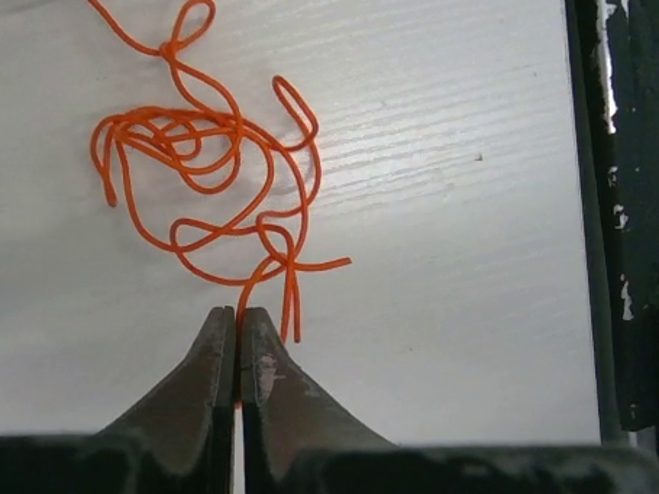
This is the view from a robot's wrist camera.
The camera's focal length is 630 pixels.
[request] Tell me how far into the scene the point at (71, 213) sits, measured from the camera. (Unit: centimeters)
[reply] roughly 19.0 centimeters
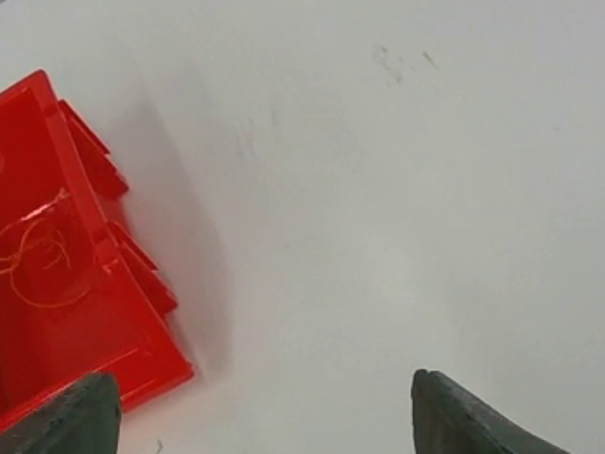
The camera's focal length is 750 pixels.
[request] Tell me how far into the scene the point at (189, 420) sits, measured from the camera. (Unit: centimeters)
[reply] roughly 36.0 centimeters
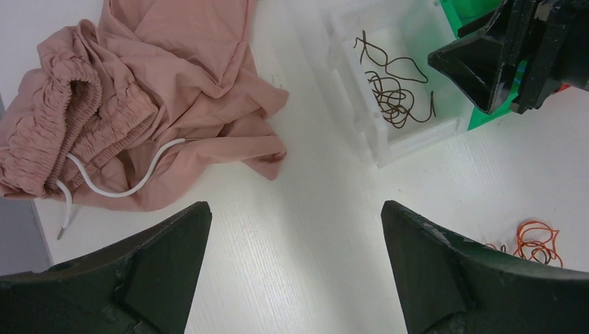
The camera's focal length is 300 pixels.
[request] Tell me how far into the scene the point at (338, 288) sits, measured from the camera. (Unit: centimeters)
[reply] roughly 37.8 centimeters
